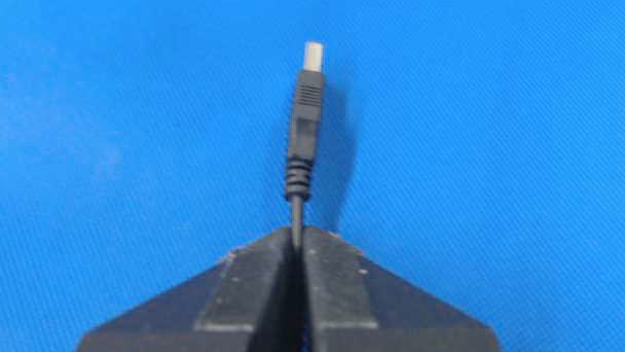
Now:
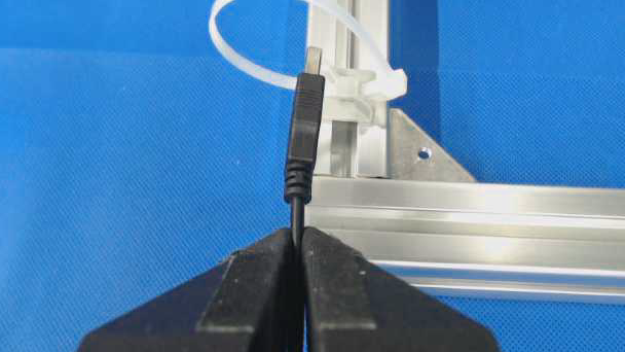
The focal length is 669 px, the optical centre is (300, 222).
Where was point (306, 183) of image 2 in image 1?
moved
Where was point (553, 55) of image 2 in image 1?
out of view
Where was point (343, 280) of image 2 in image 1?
on the gripper
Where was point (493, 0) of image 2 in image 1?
out of view
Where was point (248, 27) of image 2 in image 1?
out of view
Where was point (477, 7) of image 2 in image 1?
out of view
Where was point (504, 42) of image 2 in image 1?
out of view
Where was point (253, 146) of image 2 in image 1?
out of view
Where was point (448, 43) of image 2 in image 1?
out of view
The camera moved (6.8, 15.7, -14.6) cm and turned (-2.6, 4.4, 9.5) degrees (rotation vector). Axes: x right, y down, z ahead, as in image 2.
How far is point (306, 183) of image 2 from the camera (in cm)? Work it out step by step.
In image 1: it moved, so can't triangulate
Depth: about 16.1 cm
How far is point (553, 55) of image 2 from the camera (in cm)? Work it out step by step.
In image 1: out of view, so can't triangulate
Depth: about 26.4 cm
